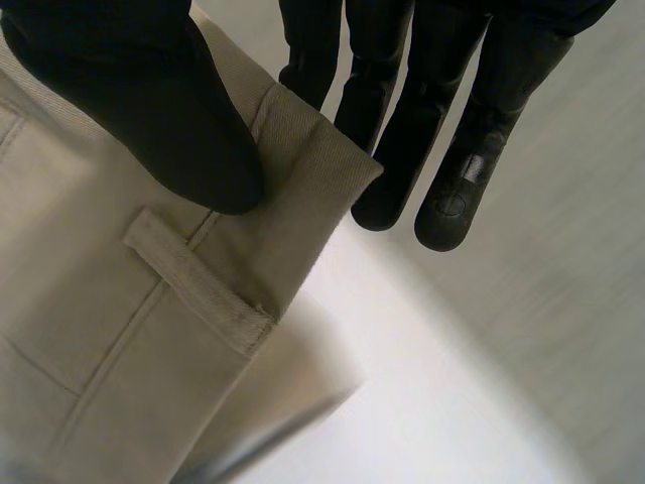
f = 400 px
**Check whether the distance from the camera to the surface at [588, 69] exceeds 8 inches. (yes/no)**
yes

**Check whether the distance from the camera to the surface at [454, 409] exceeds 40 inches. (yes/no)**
no

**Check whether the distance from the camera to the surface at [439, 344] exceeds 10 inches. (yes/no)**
yes

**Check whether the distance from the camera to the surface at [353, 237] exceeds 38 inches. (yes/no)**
no

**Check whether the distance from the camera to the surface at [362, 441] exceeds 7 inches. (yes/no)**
yes

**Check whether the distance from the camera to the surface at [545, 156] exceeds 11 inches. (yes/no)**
yes

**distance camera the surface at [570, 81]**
19.4 inches

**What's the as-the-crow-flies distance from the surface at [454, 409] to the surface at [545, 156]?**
13.6 inches

